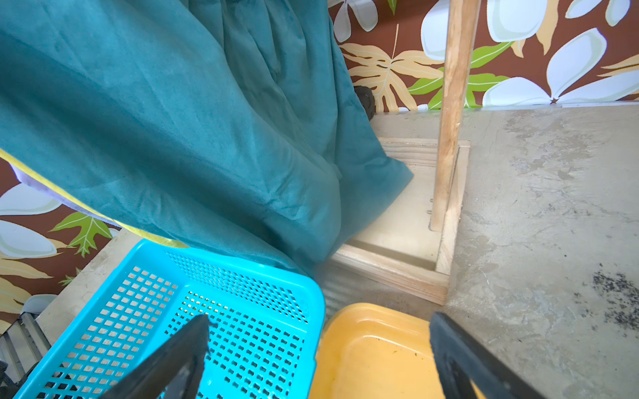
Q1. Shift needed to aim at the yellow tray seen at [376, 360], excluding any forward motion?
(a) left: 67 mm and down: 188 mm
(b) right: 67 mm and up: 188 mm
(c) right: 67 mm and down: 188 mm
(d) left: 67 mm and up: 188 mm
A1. (c) right: 67 mm and down: 188 mm

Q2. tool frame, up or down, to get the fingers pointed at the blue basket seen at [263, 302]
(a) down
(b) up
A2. (a) down

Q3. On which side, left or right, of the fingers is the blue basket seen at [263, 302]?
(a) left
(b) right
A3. (a) left

